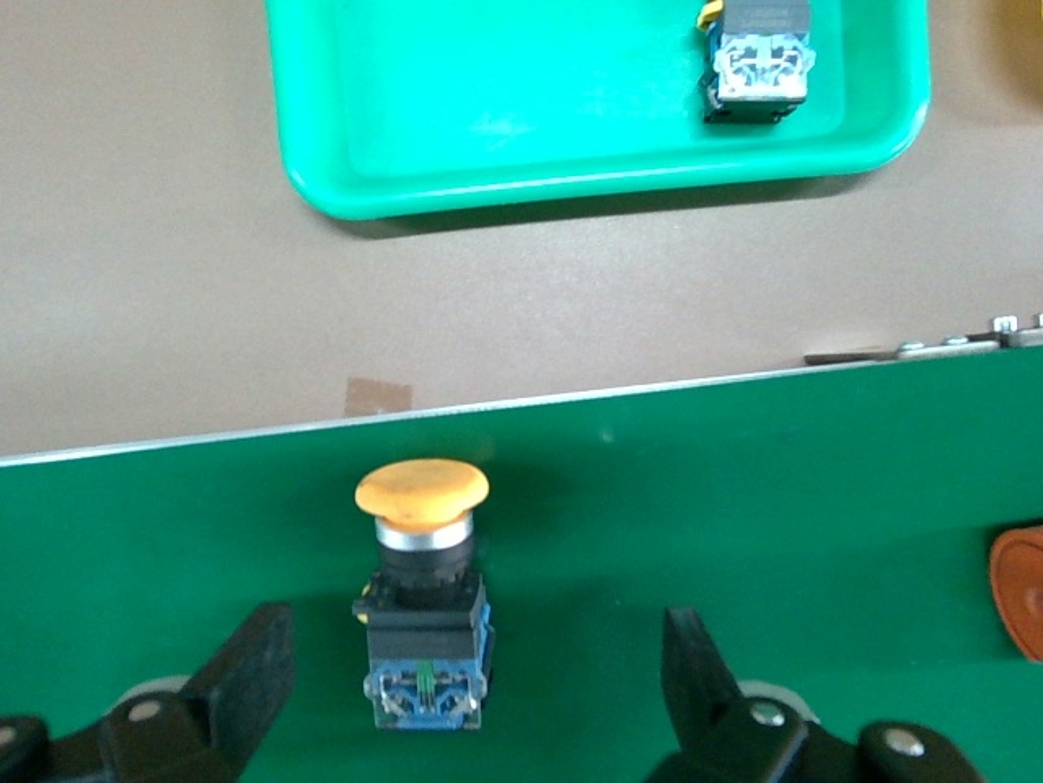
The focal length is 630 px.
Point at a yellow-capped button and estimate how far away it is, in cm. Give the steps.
Pixel: (418, 496)
Edges: (357, 502), (487, 490)
Apparent size = sqrt((487 - 357)**2 + (502 - 490)**2) = 131 px
Actual size ~ 3.8 cm
Distance = focal length * actual size / apparent size = 630 * 3.8 / 131 = 18.3 cm
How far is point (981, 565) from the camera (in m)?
0.204
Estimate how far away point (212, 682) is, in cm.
11.5
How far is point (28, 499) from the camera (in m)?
0.211
